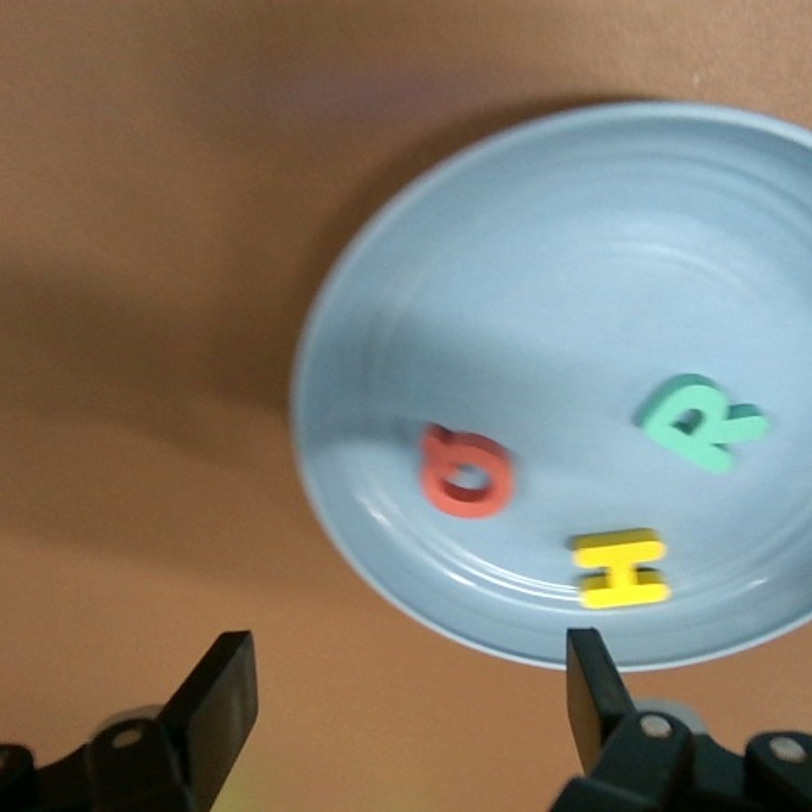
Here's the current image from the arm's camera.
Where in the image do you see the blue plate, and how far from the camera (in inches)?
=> (636, 220), 7 in
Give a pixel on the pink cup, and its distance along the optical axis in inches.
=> not visible
